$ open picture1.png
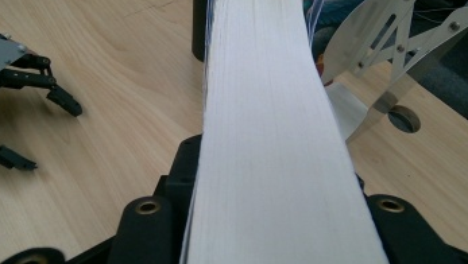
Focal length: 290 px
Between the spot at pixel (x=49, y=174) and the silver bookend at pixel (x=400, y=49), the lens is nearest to the spot at pixel (x=49, y=174).
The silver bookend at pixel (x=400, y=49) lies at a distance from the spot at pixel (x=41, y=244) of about 45.1 centimeters.
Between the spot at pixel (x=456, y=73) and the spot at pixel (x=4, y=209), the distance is 187.1 centimeters.
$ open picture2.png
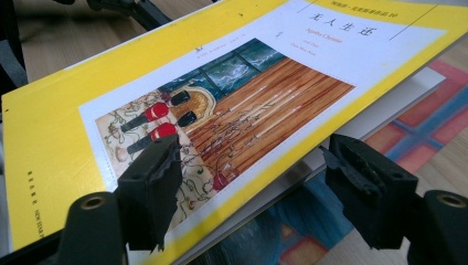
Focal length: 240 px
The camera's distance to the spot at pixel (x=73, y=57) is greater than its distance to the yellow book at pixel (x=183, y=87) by 12.1 centimeters.
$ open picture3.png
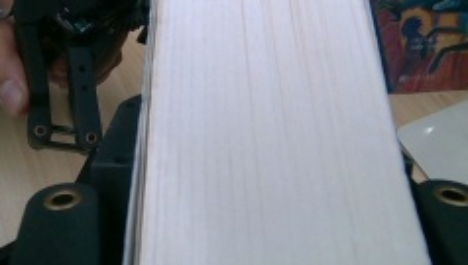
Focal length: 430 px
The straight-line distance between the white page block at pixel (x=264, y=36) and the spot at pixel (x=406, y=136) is 30.1 centimeters.
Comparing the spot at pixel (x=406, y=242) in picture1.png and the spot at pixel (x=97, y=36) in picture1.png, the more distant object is the spot at pixel (x=97, y=36) in picture1.png.
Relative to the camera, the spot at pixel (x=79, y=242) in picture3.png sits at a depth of 6.3 centimeters.
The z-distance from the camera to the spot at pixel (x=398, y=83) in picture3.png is 37.0 centimeters.
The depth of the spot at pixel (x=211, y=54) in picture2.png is 15.7 centimeters.
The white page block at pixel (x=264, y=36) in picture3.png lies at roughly 8.2 centimeters from the camera.
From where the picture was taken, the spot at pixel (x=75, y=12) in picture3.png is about 17.8 centimeters away.
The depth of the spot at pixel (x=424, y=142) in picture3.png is 35.2 centimeters.
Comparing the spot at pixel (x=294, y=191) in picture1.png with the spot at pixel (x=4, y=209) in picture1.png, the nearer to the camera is the spot at pixel (x=294, y=191) in picture1.png.
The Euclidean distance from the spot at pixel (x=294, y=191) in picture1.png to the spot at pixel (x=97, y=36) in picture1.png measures 44.7 centimeters.
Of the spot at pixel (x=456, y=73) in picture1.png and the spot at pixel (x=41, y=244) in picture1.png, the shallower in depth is the spot at pixel (x=41, y=244) in picture1.png.
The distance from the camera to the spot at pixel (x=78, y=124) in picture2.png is 13.3 centimeters.
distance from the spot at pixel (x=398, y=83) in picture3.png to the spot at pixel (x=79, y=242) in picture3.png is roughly 35.1 centimeters
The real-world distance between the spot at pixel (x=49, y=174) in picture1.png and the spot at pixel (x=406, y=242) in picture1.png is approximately 34.5 centimeters.
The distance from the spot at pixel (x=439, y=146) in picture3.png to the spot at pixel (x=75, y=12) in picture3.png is 29.4 centimeters.
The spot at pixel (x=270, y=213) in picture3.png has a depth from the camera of 6.6 centimeters.
